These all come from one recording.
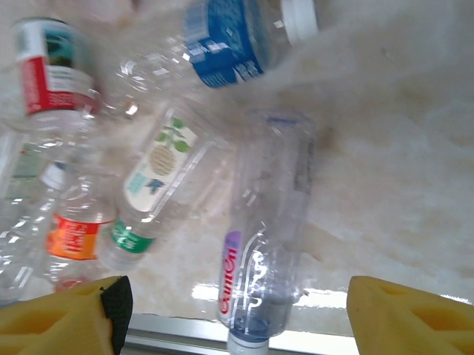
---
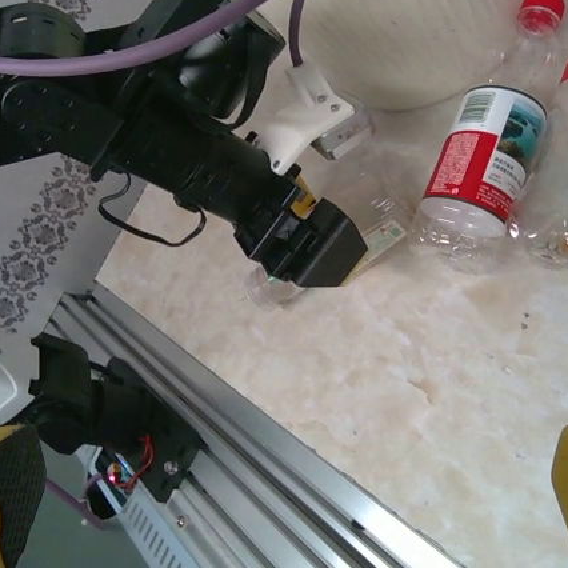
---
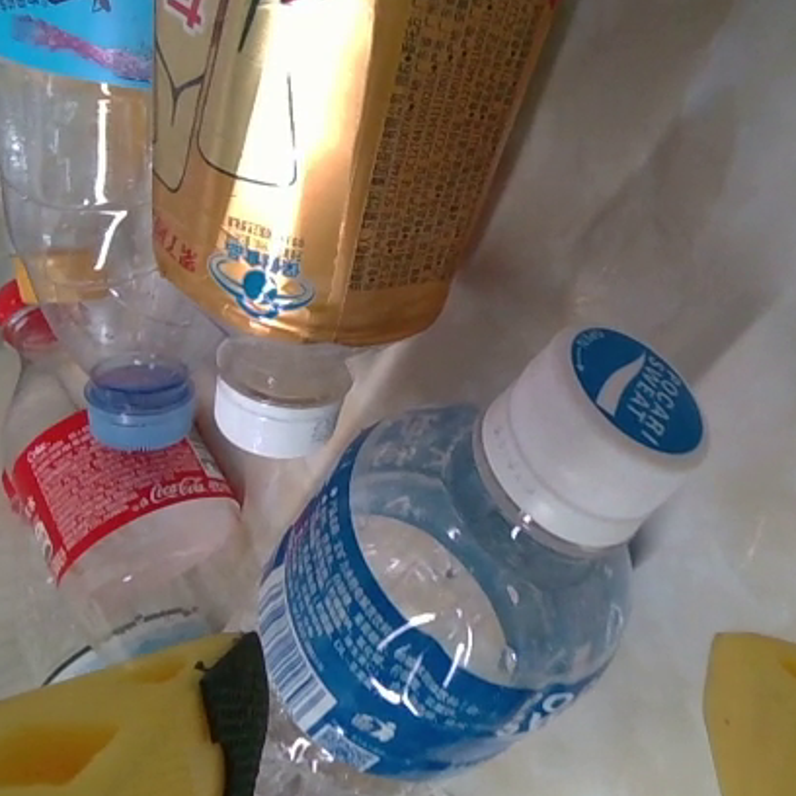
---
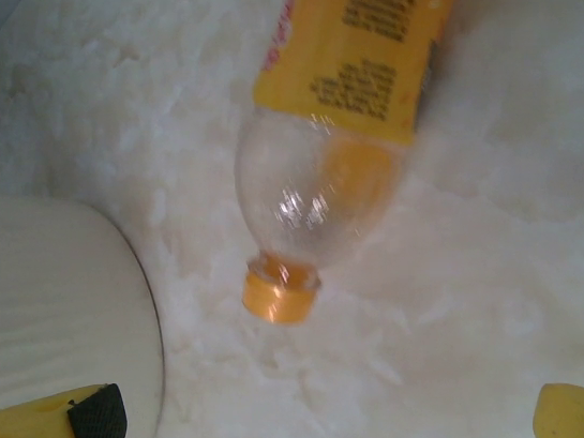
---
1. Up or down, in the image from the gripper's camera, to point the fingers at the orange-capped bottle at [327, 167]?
up
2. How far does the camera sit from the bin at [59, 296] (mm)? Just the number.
226
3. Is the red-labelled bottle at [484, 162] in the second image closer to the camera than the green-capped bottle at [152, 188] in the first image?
no
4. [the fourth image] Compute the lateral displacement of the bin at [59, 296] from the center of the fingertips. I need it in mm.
left by 145
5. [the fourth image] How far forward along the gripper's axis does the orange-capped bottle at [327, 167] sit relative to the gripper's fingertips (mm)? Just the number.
76
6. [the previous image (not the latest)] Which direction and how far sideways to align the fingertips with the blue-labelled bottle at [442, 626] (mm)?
left by 7
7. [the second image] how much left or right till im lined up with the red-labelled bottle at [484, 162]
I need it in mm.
right by 129
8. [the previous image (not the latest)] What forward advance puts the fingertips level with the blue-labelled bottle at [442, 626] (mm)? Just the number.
23
